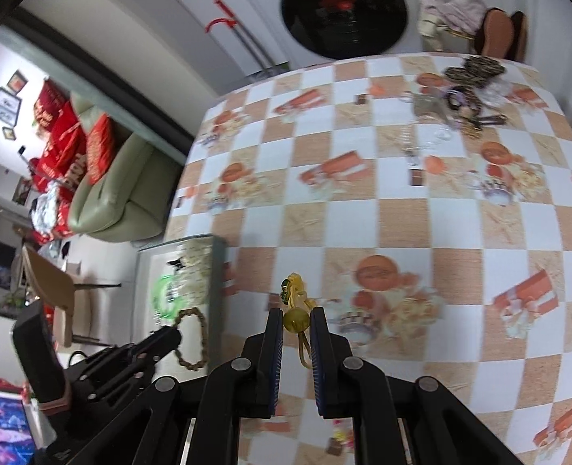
**Which is the far one, the point at x=423, y=448 or the point at x=295, y=208?**
the point at x=295, y=208

**The point at x=163, y=163 vs the point at x=292, y=180: is the first one farther from the camera? Return a boolean.**
true

**Now determine: the point at x=250, y=204 or the point at x=272, y=387, which is farther from the camera?**
the point at x=250, y=204

**Roughly how far is the point at x=295, y=208 from the point at x=423, y=448 in the actual scene (cm)? No need to be exact.**
32 centimetres

**Camera distance of the point at x=463, y=338 (cm)? No need to be exact.**
20 centimetres

